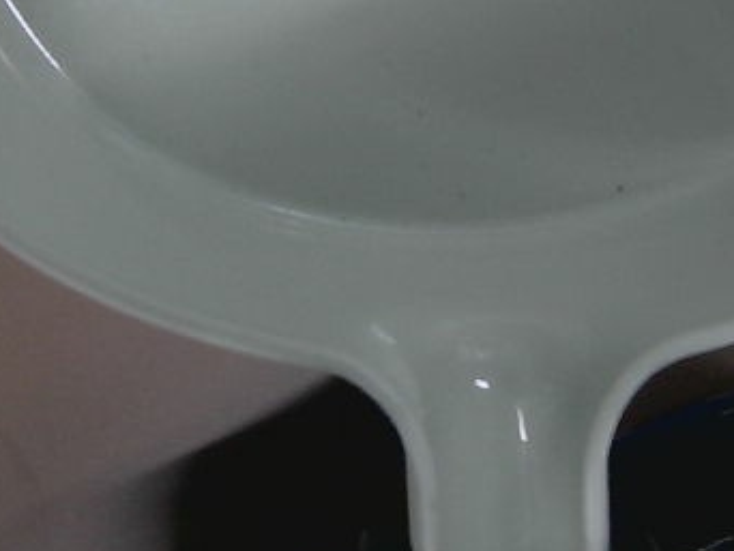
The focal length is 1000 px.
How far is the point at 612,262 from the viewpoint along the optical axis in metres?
0.181

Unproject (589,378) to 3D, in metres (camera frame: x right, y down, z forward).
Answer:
(0.034, 0.016, 0.152)

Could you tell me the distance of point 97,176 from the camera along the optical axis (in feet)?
0.643

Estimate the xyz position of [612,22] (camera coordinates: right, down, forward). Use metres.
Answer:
(0.051, -0.053, 0.204)

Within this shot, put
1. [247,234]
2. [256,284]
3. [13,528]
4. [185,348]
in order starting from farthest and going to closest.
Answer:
1. [13,528]
2. [185,348]
3. [247,234]
4. [256,284]

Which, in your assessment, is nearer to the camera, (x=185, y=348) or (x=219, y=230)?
(x=219, y=230)

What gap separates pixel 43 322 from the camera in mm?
416

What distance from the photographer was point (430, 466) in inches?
6.04

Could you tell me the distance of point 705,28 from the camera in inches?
7.97

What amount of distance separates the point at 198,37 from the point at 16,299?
237 mm

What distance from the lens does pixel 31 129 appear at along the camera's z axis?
19.2cm

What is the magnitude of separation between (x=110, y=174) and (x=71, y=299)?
226 millimetres

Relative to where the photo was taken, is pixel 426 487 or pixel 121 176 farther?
pixel 121 176

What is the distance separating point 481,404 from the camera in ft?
0.508

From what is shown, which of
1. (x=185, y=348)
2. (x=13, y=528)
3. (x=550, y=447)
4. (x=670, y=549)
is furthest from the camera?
(x=13, y=528)

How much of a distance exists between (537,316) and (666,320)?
21 mm

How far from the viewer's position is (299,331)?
165 mm

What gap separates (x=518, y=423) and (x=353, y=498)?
0.306 m

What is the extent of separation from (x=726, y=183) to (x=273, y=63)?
0.096 m

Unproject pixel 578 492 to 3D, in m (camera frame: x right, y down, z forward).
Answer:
(0.031, 0.032, 0.145)

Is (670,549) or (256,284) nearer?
(256,284)

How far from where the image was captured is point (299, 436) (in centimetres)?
43.5

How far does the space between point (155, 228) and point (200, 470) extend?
0.887 feet
